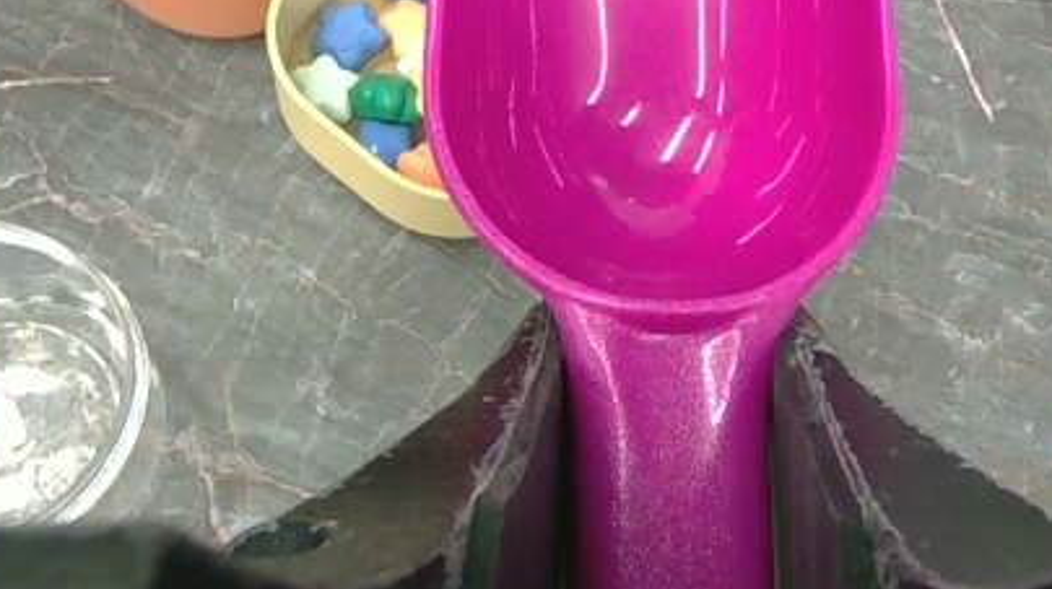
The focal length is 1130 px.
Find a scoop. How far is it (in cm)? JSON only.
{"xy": [663, 45], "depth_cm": 15.8}
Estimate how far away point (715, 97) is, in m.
0.156
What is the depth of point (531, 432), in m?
0.099
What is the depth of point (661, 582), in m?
0.118
